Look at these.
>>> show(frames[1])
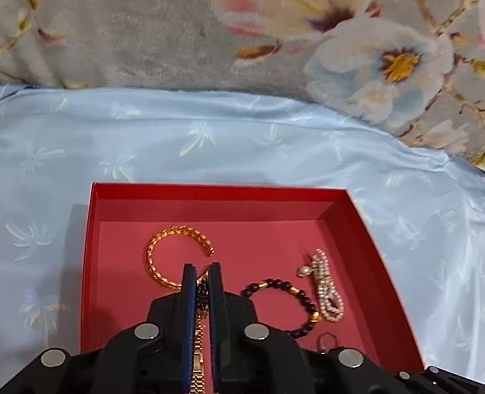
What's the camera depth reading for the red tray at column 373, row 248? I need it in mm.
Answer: about 262 millimeters
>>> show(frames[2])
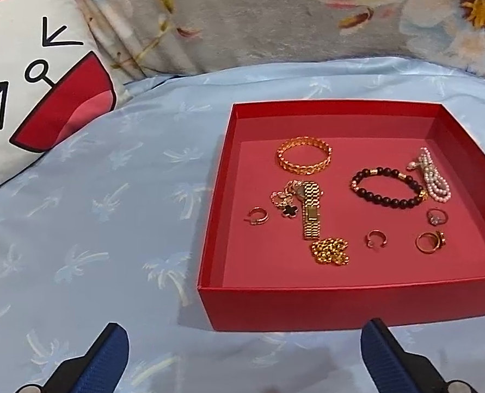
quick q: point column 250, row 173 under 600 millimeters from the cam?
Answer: yes
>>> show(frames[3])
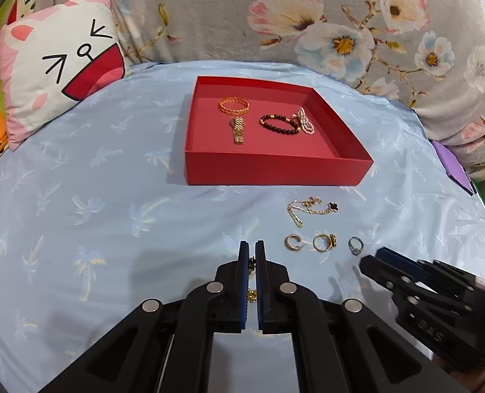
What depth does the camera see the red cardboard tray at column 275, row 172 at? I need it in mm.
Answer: about 236 millimeters
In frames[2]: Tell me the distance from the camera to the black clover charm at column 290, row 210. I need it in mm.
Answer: about 283 millimeters
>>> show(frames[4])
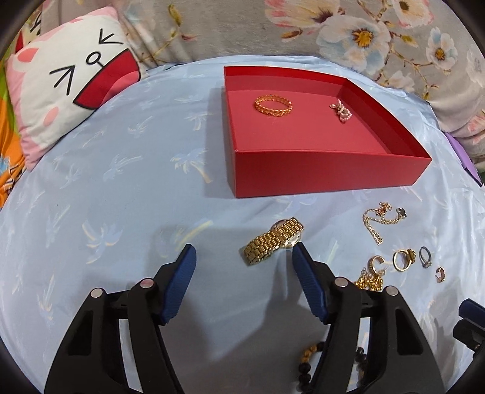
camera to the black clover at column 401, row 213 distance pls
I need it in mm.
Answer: about 147 millimeters
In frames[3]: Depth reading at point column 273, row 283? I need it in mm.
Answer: about 85 millimeters
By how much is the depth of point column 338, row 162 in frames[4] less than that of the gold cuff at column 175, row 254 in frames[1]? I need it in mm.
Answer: 122 millimeters
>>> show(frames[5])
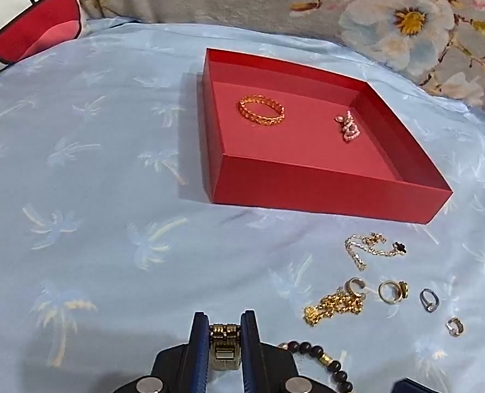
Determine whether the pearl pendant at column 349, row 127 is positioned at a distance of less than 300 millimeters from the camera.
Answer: no
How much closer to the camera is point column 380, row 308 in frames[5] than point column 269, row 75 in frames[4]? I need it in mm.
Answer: 41 millimeters
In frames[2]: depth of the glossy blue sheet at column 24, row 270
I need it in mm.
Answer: about 264 millimeters
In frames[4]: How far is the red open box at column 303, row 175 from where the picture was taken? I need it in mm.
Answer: about 139 millimeters
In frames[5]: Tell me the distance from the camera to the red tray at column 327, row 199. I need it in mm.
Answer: about 283 millimeters
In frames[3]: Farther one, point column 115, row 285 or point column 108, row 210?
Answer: point column 108, row 210
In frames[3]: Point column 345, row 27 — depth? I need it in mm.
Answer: about 352 millimeters
